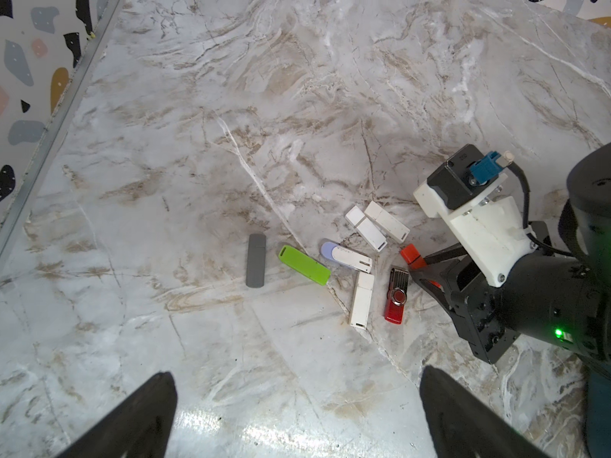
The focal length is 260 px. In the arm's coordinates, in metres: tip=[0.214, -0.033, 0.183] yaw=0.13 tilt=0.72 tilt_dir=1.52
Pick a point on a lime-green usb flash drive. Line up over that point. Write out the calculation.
Lime-green usb flash drive: at (291, 256)
Where the gripper would land: (273, 333)
Gap right in the image ≈ 0.018 m
Gap up in the image ≈ 0.072 m
Image right, in the arm's axes = (cos(yaw), sin(yaw)) = (cos(0.13), sin(0.13)) = (0.992, 0.130)
Image up, in the arm's axes = (-sin(yaw), cos(yaw)) = (-0.130, 0.992)
Move = gap right · image right + gap up · image up = 0.018 · (0.992, 0.130) + 0.072 · (-0.130, 0.992) = (0.008, 0.074) m
New position = tip + move = (0.214, -0.033) + (0.008, 0.074) = (0.222, 0.041) m
Distance to move = √(0.008² + 0.074²) = 0.074 m
Lined up before the move (within 0.02 m)? 0.074 ≥ 0.02, so no
